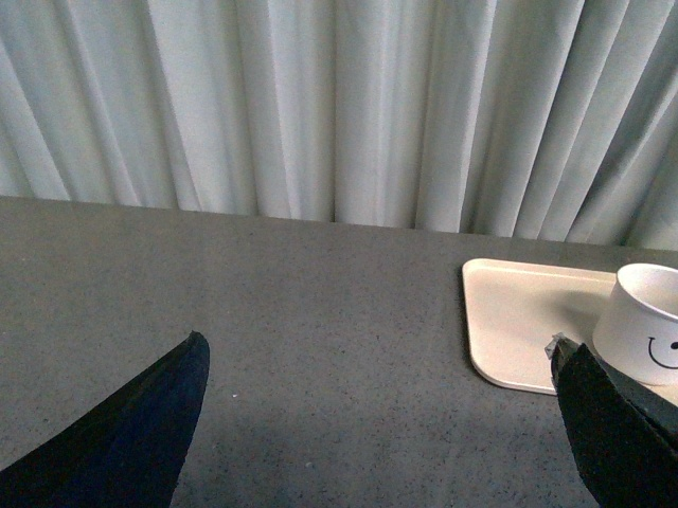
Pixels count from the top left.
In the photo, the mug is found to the right of the gripper.
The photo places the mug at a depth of 36.7 cm.
